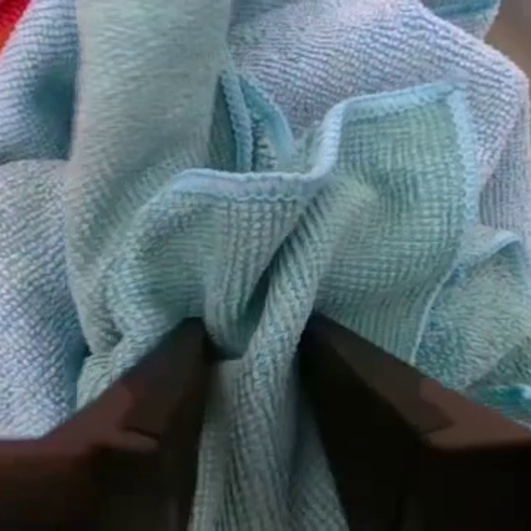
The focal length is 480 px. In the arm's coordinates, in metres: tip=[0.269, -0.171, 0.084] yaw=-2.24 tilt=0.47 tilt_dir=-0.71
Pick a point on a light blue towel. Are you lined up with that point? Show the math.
Light blue towel: pixel (276, 174)
Where the gripper would land: (250, 347)
Error right in the picture ≈ 0.002 m
Error up in the picture ≈ 0.031 m
Picture right, in the arm's axes = (cos(yaw), sin(yaw)) = (cos(-2.24), sin(-2.24)) = (-0.620, -0.784)
Picture up, in the arm's axes = (-sin(yaw), cos(yaw)) = (0.784, -0.620)
Move = error right * picture right + error up * picture up = 0.002 * (-0.620, -0.784) + 0.031 * (0.784, -0.620) = (0.023, -0.021) m
Target = tip + move = (0.269, -0.171) + (0.023, -0.021) = (0.292, -0.192) m
Length of the move = sqrt(0.023^2 + (-0.021)^2) = 0.031 m
Lined up (within 0.02 m)? 0.031 >= 0.02, so no
